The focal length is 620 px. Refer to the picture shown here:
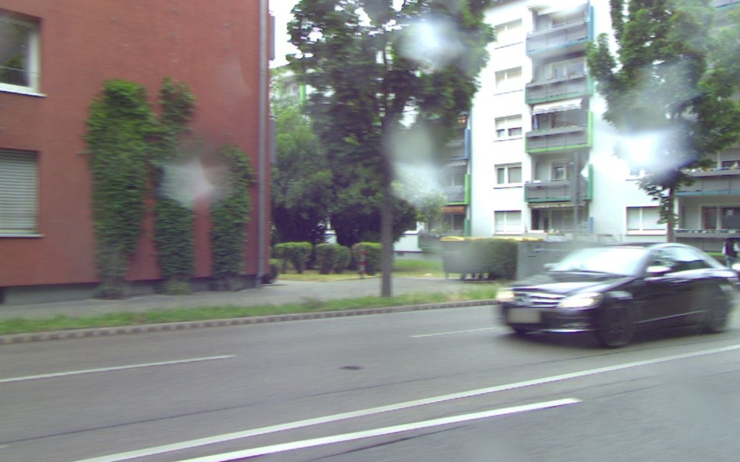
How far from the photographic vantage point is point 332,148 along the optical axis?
13.2m

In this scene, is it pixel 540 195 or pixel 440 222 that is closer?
pixel 540 195

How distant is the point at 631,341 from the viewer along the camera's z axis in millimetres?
8654

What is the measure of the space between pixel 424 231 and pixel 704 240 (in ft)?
53.8

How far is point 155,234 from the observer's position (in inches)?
546

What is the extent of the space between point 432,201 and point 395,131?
13.0 m

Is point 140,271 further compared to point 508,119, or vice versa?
point 508,119

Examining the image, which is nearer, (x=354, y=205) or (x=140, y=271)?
(x=140, y=271)

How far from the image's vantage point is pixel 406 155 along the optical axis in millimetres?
13664

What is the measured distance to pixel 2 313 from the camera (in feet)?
31.2

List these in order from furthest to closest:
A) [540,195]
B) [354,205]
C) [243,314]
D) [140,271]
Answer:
1. [540,195]
2. [354,205]
3. [140,271]
4. [243,314]

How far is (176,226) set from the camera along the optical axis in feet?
46.1

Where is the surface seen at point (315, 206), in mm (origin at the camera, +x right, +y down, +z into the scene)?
(-2362, -1011, 26052)

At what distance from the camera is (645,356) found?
739 centimetres

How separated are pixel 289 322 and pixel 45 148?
640 cm

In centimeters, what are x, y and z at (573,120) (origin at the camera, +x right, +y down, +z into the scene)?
(1104, -585, 3461)

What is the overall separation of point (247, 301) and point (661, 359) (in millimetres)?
7513

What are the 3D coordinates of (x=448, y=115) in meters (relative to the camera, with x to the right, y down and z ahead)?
(1.76, -2.53, 14.19)

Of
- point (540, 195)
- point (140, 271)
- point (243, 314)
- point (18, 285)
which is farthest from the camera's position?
point (540, 195)

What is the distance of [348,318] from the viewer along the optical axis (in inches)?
420

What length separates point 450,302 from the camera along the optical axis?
44.8 feet

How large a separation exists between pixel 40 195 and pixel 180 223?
311 centimetres

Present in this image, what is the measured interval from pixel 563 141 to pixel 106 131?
27.7 meters
